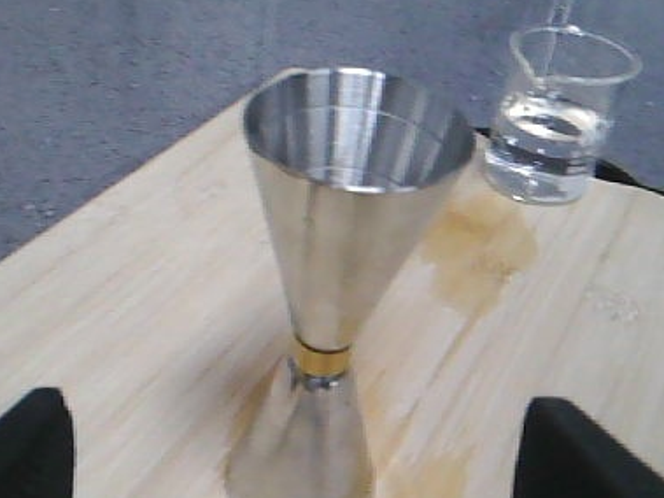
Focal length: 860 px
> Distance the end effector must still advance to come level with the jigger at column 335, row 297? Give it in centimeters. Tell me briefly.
6.6 centimeters from the fingertips.
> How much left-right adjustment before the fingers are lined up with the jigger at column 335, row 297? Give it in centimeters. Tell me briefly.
Approximately 0.8 centimeters right.
